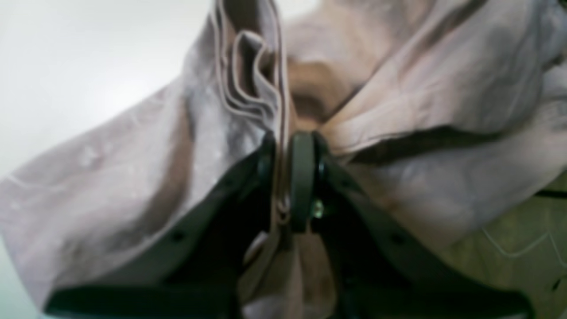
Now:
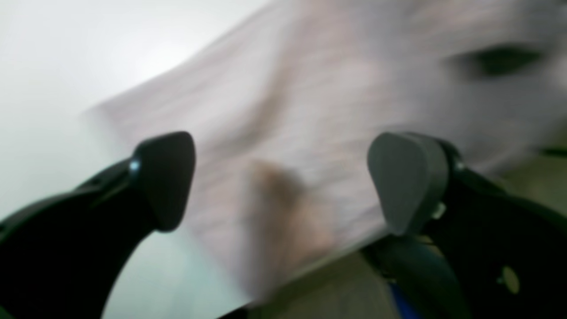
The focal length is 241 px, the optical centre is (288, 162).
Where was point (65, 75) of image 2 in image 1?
out of view
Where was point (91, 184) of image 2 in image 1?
on the gripper
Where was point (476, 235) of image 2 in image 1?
on the gripper
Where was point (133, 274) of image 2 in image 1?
out of view
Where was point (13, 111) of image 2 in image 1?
out of view
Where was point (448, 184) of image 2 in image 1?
on the gripper
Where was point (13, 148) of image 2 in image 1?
out of view
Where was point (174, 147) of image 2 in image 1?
on the gripper
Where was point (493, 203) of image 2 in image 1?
on the gripper
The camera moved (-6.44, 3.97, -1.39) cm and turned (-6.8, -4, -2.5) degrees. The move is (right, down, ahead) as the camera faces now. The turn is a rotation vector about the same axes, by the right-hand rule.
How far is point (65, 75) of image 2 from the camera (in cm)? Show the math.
In image 1: out of view, so can't triangulate
Estimated depth ~ 18.2 cm
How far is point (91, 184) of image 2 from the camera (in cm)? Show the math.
In image 1: it moves with the camera, so can't triangulate
Estimated depth ~ 6.1 cm
